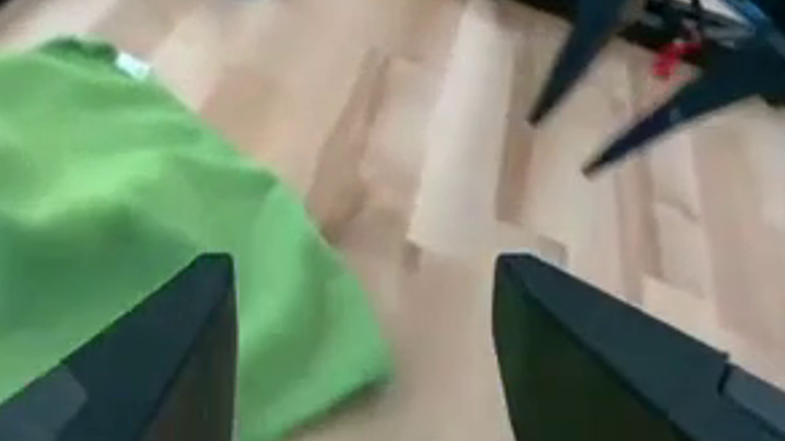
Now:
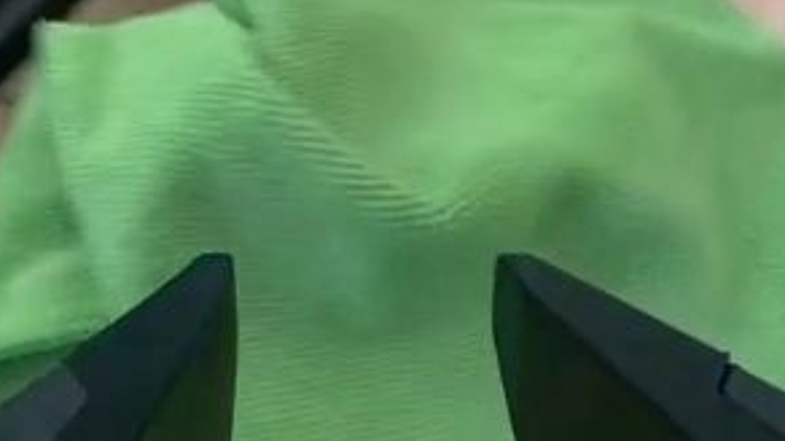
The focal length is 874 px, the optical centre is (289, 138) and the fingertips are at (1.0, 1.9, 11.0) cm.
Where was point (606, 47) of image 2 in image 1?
[153, 166]
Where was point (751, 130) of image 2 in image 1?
[242, 209]
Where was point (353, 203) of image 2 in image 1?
out of view
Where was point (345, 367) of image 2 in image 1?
out of view
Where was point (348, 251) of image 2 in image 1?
out of view
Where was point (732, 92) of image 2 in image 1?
[232, 191]
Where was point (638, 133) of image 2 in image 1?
[170, 205]
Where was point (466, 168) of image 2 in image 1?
[64, 226]
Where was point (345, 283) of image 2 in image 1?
out of view
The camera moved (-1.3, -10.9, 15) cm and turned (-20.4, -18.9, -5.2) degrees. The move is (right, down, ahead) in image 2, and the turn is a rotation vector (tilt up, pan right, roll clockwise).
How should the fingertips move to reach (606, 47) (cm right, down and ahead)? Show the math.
Same point in image 1: (153, 166)
Lens distortion: small
With the camera's turn undone = (153, 166) rotated by (20.4, 18.9, 5.2) degrees = (460, -158)
Parallax in y = -158 - 47 = -205 px
Pixels from centre = -158 - 138 = -296 px
Depth = (focal length * move down - pixels from centre * move ahead) / parallax = (874 * (-10.9) - (-296) * 15) / (-205) = (-9526.6 - (-4440)) / (-205) = -5086.6 / (-205) = 24.8 cm
Right of the camera = (x - centre x) * depth / focal length = (606 - 289) * 24.8 / 874 = 9.0 cm
Down from the camera = (y - centre y) * depth / focal length = (47 - 138) * 24.8 / 874 = -2.6 cm
Offset = (right, down, depth) - fingertips = (9.0, -2.6, 24.8) - (1.0, 1.9, 11.0) = (8.0, -4.5, 13.8) cm
Between the fingers? no
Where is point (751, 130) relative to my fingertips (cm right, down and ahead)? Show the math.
Same point in image 1: (242, 209)
Lens distortion: small
With the camera's turn undone = (242, 209) rotated by (20.4, 18.9, 5.2) degrees = (552, -105)
Parallax in y = -105 - 130 = -235 px
Pixels from centre = -105 - 138 = -243 px
Depth = (focal length * move down - pixels from centre * move ahead) / parallax = (874 * (-10.9) - (-243) * 15) / (-235) = (-9526.6 - (-3645)) / (-235) = -5881.6 / (-235) = 25.0 cm
Right of the camera = (x - centre x) * depth / focal length = (751 - 289) * 25.0 / 874 = 13.2 cm
Down from the camera = (y - centre y) * depth / focal length = (130 - 138) * 25.0 / 874 = -0.2 cm
Offset = (right, down, depth) - fingertips = (13.2, -0.2, 25.0) - (1.0, 1.9, 11.0) = (12.2, -2.1, 14.0) cm
Between the fingers? no
